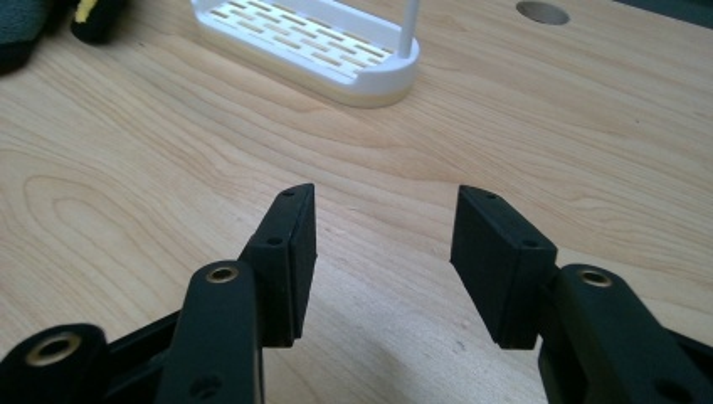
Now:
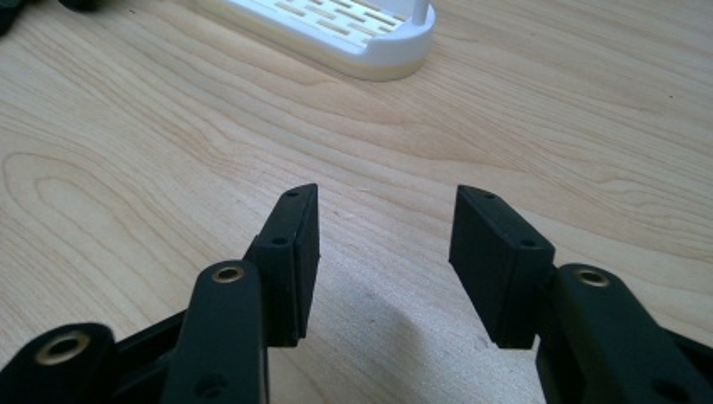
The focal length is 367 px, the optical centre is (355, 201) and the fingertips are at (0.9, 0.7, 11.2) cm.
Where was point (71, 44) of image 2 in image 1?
[85, 75]
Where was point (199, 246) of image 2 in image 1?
[203, 260]
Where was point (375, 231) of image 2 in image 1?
[364, 246]
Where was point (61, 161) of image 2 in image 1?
[78, 183]
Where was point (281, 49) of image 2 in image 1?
[279, 79]
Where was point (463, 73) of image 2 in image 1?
[446, 100]
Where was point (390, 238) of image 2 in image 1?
[378, 252]
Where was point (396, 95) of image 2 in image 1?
[384, 121]
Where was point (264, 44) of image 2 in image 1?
[263, 74]
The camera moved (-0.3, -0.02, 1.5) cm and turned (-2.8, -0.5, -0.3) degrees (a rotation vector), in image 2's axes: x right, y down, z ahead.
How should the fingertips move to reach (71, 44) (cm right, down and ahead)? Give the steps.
Match in image 1: (85, 75)
Lens distortion: small
Corrected for the turn = (85, 75) rotated by (2.8, 0.5, 0.3) degrees = (86, 54)
Disparity in x = 86 - 71 = 15 px
Pixels from centre = 86 - 355 = -269 px
Depth = (focal length · move right - pixels from centre · move ahead) / disparity = (367 · (-0.3) - (-269) · 1.5) / 15 = (-110.1 - (-403.5)) / 15 = 293.4 / 15 = 19.6 cm
Right of the camera ≈ -15.4 cm
Down from the camera ≈ -8.5 cm
From the fingertips = (right, down, depth) - fingertips = (-15.4, -8.5, 19.6) - (0.9, 0.7, 11.2) = (-16.3, -9.2, 8.4) cm
Between the fingers? no
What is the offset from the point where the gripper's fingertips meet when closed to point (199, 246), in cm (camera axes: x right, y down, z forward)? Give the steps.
Match in image 1: (203, 260)
Lens distortion: small
Corrected for the turn = (203, 260) rotated by (2.8, 0.5, 0.3) degrees = (207, 241)
Disparity in x = 207 - 199 = 8 px, too small to triangulate
Depth by eye ≈ 13.6 cm
Right of the camera = (x - centre x) · depth / focal length = (199 - 355) · 13.6 / 367 = -5.8 cm
Down from the camera = (y - centre y) · depth / focal length = (246 - 201) · 13.6 / 367 = 1.7 cm
From the fingertips = (right, down, depth) - fingertips = (-5.8, 1.7, 13.6) - (0.9, 0.7, 11.2) = (-6.7, 1.0, 2.4) cm
Between the fingers? no
